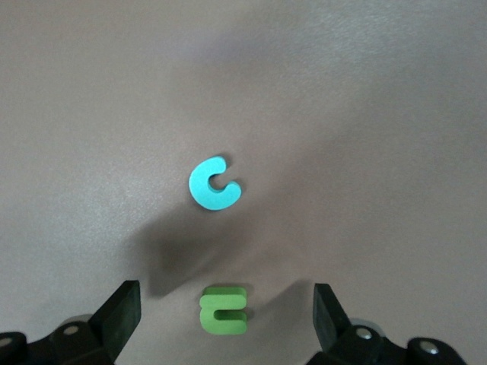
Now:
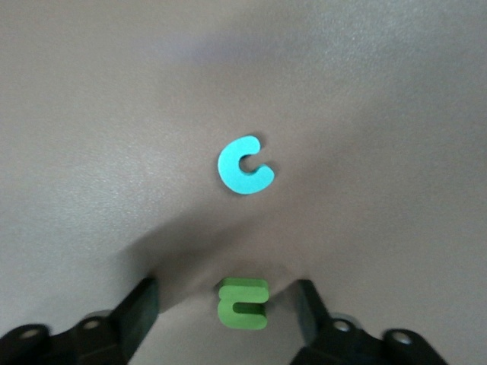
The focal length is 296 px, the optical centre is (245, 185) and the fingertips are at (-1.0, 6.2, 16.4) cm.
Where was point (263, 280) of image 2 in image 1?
[242, 287]
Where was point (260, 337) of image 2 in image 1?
[243, 341]
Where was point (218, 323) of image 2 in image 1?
[202, 329]
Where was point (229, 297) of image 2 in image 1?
[209, 306]
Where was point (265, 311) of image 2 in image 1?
[246, 317]
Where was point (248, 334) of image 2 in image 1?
[231, 339]
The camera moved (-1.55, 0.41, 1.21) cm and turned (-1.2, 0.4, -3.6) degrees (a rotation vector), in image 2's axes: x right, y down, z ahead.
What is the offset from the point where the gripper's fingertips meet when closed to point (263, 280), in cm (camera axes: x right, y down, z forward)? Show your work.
Same point in image 1: (242, 287)
Lens distortion: small
With the camera's turn undone = (242, 287) rotated by (1.2, -0.4, 3.6) degrees = (234, 280)
Parallax in x = 234 - 263 = -29 px
Pixels from centre = 234 - 245 = -11 px
Depth = (focal length * move right - pixels from centre * move ahead) / parallax = (296 * (-1.55) - (-11) * 1.21) / (-29) = (-458.8 - (-13.31)) / (-29) = -445.49 / (-29) = 15.4 cm
Right of the camera = (x - centre x) * depth / focal length = (263 - 245) * 15.4 / 296 = 0.9 cm
Down from the camera = (y - centre y) * depth / focal length = (280 - 185) * 15.4 / 296 = 4.9 cm
Offset = (right, down, depth) - fingertips = (0.9, 4.9, 15.4) - (-1.0, 6.2, 16.4) = (1.9, -1.3, -1.0) cm
Between the fingers? maybe
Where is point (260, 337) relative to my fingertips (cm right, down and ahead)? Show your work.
Same point in image 1: (243, 341)
Lens distortion: small
With the camera's turn undone = (243, 341) rotated by (1.2, -0.4, 3.6) degrees = (231, 333)
Parallax in x = 231 - 260 = -29 px
Pixels from centre = 231 - 245 = -14 px
Depth = (focal length * move right - pixels from centre * move ahead) / parallax = (296 * (-1.55) - (-14) * 1.21) / (-29) = (-458.8 - (-16.94)) / (-29) = -441.86 / (-29) = 15.2 cm
Right of the camera = (x - centre x) * depth / focal length = (260 - 245) * 15.2 / 296 = 0.8 cm
Down from the camera = (y - centre y) * depth / focal length = (337 - 185) * 15.2 / 296 = 7.8 cm
Offset = (right, down, depth) - fingertips = (0.8, 7.8, 15.2) - (-1.0, 6.2, 16.4) = (1.8, 1.6, -1.2) cm
Between the fingers? maybe
